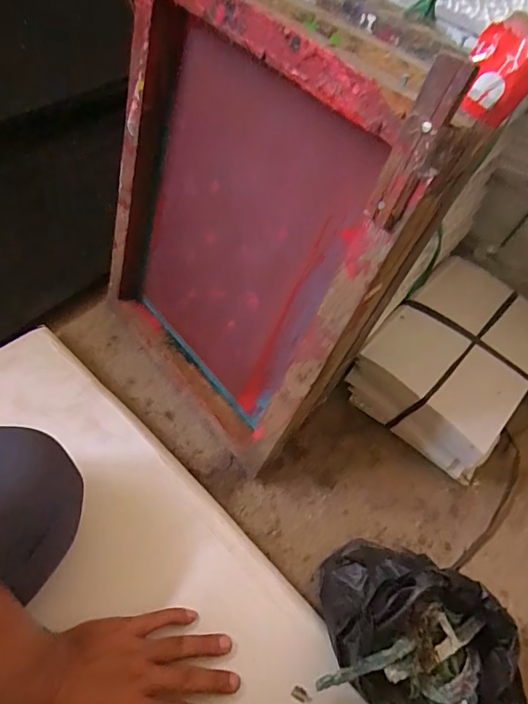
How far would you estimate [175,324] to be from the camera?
26.39 inches

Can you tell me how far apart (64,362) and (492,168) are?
65.8 centimetres

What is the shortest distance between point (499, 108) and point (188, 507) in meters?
0.495

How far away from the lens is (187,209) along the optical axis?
558 millimetres

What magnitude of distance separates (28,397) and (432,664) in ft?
1.764

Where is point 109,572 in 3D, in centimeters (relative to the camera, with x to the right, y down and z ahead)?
(-16.2, 22.9, 49.3)

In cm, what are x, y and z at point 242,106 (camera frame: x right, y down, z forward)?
(-2.1, -24.4, 42.7)

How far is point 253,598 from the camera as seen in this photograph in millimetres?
503

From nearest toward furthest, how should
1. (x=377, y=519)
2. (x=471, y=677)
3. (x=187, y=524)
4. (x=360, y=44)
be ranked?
(x=360, y=44), (x=471, y=677), (x=187, y=524), (x=377, y=519)

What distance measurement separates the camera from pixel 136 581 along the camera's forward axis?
49.4 cm

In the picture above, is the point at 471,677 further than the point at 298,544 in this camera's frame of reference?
No

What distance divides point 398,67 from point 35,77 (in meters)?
0.563

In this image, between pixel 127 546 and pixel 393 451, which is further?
pixel 393 451

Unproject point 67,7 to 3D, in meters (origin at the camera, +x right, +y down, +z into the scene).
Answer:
(-0.250, -0.439, 0.543)

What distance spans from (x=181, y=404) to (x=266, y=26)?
1.506 ft

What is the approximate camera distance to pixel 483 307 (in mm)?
665

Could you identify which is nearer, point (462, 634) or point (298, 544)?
point (462, 634)

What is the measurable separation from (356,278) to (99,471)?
388mm

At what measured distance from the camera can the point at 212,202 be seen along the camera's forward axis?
53.2 cm

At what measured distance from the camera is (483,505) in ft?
1.974

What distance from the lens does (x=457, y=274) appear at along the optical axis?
681 millimetres

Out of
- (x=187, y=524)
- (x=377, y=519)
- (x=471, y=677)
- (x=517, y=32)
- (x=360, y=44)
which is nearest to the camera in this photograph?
(x=517, y=32)

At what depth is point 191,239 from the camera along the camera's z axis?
583mm
